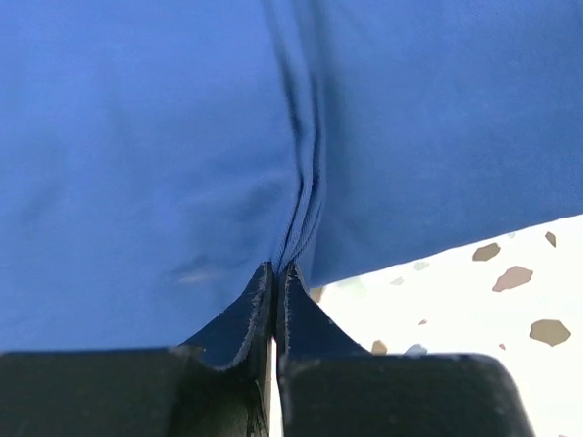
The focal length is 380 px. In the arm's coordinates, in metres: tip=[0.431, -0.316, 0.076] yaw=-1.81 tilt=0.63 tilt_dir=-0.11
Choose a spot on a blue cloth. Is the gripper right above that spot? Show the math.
Blue cloth: pixel (192, 125)
Spot straight below the gripper: (291, 240)
Offset right in the picture ≈ -0.049 m
Offset up in the picture ≈ 0.053 m
Picture right, in the arm's axes = (cos(yaw), sin(yaw)) = (cos(-1.81), sin(-1.81)) = (-0.237, -0.972)
Picture up, in the arm's axes = (-sin(yaw), cos(yaw)) = (0.972, -0.237)
Move = offset right × picture right + offset up × picture up = -0.049 × (-0.237, -0.972) + 0.053 × (0.972, -0.237) = (0.063, 0.035) m
Goal = tip + move = (0.431, -0.316) + (0.063, 0.035) = (0.494, -0.281) m
Distance to move = √(0.063² + 0.035²) = 0.072 m
Lined up (within 0.02 m)? 0.072 ≥ 0.02, so no
